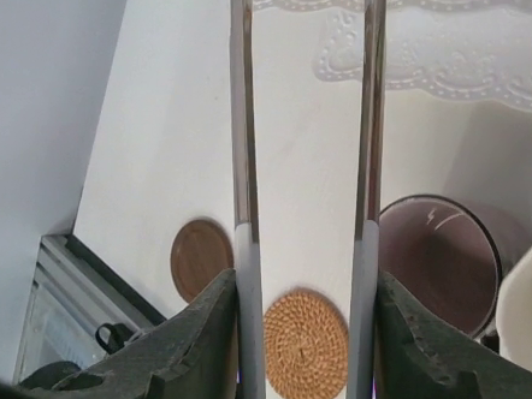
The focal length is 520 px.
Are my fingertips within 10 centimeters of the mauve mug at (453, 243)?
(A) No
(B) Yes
A

